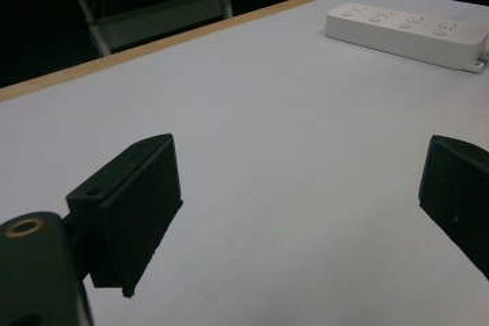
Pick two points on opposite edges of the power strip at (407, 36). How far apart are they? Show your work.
Actual size ≈ 20.4 cm
Endpoints: (326, 22), (484, 49)
Size in pixels = √((484 − 326)² + (49 − 22)²) = 160 px
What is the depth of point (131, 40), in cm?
140.6
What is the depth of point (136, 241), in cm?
7.5
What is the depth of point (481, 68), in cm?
33.3
